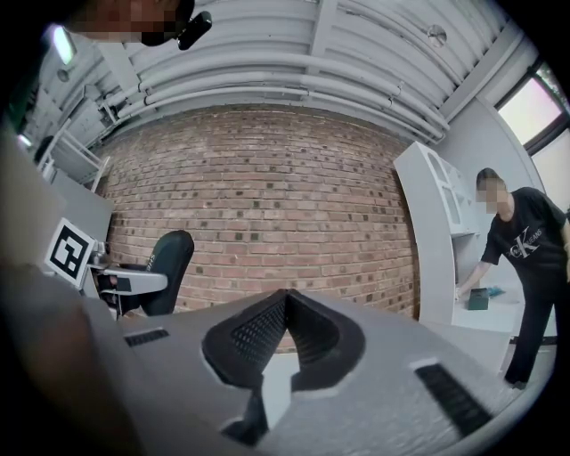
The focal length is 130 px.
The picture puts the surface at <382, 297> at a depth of 631 millimeters.
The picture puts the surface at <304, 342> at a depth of 79 millimeters.
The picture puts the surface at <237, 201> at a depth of 694 millimeters.
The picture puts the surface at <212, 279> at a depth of 577 millimeters.
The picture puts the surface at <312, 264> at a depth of 649 millimeters.
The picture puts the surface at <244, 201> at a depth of 699 millimeters.
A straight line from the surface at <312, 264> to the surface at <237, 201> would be 511 millimeters long.
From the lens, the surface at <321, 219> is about 717 millimeters away.
